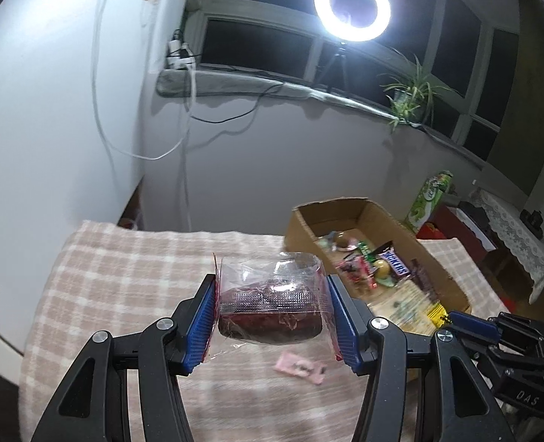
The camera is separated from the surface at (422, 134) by 72.5 cm.
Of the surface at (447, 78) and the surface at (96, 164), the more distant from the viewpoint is the surface at (447, 78).
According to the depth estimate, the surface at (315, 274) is 10.9 cm from the camera.
